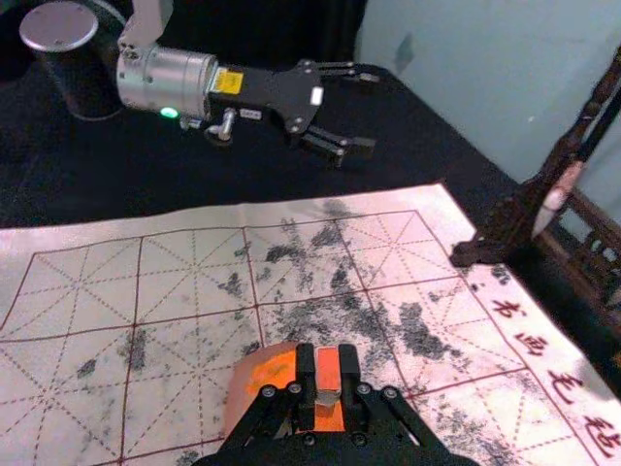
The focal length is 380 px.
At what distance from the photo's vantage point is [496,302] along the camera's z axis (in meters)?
0.34

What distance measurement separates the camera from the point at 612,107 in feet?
0.81

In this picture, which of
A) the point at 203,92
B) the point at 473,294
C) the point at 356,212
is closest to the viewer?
the point at 203,92

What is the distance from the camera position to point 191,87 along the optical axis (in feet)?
1.04

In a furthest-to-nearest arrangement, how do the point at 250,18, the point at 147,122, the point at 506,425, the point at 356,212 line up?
1. the point at 250,18
2. the point at 147,122
3. the point at 356,212
4. the point at 506,425

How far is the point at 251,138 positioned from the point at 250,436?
46.2 cm

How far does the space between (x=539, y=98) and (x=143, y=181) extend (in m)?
0.47

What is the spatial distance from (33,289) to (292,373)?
0.24 m

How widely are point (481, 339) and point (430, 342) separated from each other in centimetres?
4.5

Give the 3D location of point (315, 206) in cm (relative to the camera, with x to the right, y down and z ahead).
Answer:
(0.9, -3.0, 42.9)

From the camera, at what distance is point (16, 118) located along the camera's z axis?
0.54m

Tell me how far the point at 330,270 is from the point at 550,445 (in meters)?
0.21

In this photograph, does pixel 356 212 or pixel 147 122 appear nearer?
pixel 356 212

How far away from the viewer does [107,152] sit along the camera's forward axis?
0.48m

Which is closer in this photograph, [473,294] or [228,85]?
[228,85]

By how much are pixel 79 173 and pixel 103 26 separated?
0.20 meters

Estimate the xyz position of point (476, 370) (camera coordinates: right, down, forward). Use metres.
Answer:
(0.130, 0.106, 0.292)

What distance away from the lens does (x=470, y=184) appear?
478 mm

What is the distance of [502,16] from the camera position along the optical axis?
19.00 inches

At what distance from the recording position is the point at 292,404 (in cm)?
13.0

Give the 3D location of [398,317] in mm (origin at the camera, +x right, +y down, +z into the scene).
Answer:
(77, 72, 326)

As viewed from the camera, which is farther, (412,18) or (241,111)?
(412,18)

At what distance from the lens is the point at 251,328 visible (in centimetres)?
31.0
